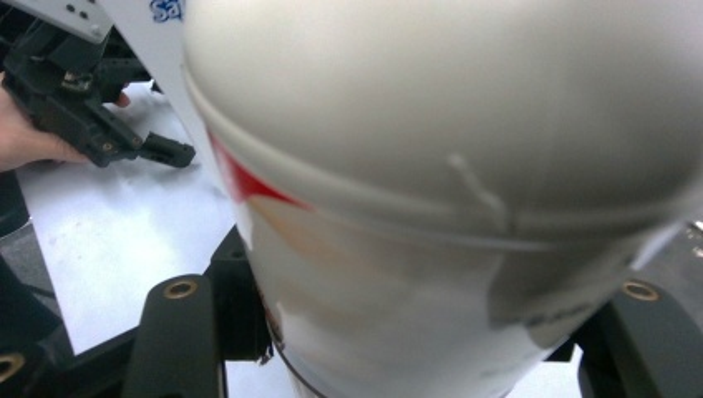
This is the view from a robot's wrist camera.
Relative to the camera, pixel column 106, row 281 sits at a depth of 10 inches.
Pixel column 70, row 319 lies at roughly 10 inches from the camera.
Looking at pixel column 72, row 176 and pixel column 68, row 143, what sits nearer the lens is pixel column 68, row 143.
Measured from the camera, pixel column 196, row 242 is 11 inches away.
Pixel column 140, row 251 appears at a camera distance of 11 inches.
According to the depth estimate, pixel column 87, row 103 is 10 inches from the camera.
